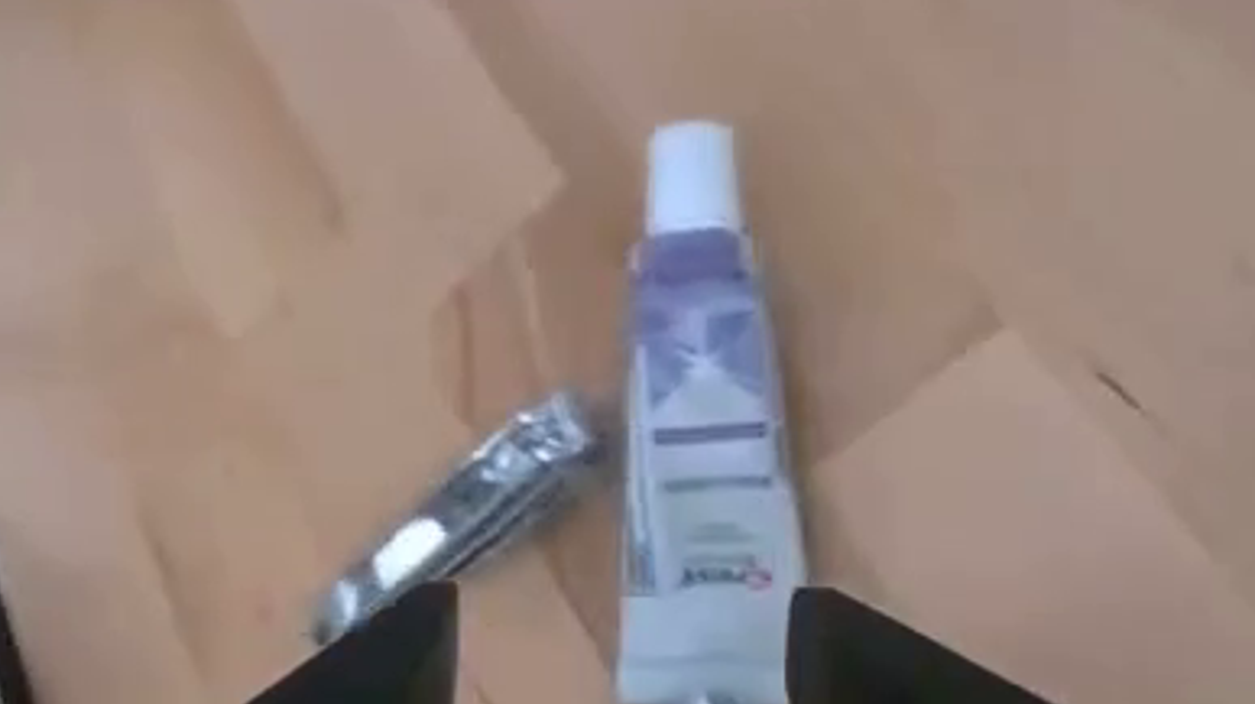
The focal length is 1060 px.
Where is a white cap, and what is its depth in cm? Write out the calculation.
Position in the image: (692, 193)
Endpoints: (649, 179), (733, 173)
Span in pixels = √((733 - 649)² + (179 - 173)²) = 84 px
Real span ≈ 1.5 cm
Distance from the camera = focal length · real span / span in pixels = 1060 · 1.5 / 84 = 18.9 cm
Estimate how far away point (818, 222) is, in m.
0.189
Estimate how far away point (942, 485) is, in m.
0.172
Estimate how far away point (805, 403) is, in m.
0.185
